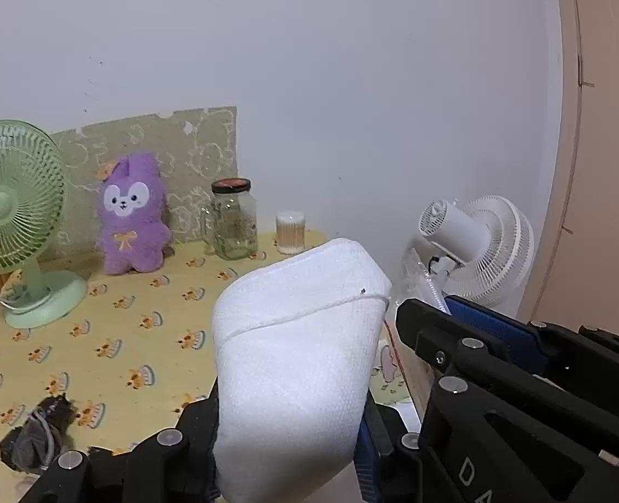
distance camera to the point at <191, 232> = 27 in.
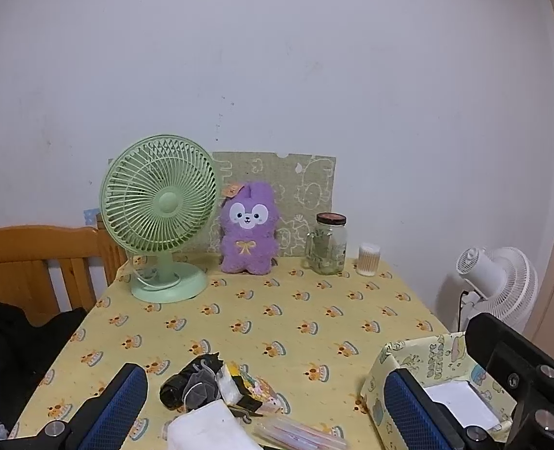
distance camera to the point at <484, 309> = 28 in.
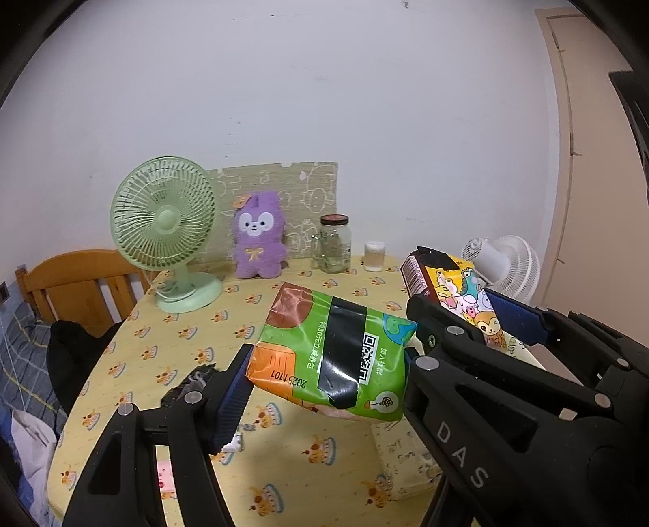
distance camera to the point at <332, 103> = 21 in.
